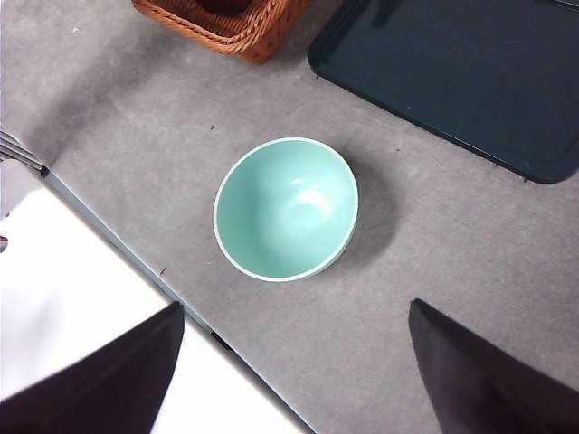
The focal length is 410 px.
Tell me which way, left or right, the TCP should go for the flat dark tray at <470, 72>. right
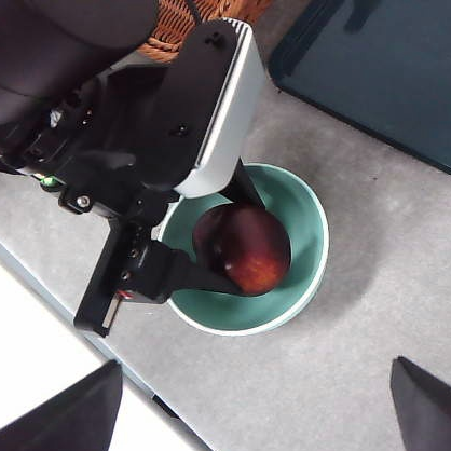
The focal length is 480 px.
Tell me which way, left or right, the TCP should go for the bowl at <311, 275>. right
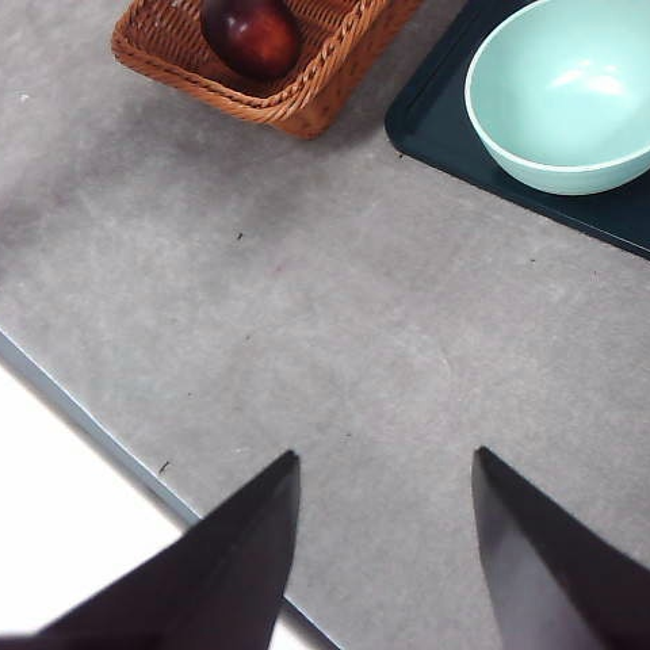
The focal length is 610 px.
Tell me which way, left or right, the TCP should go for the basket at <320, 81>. left
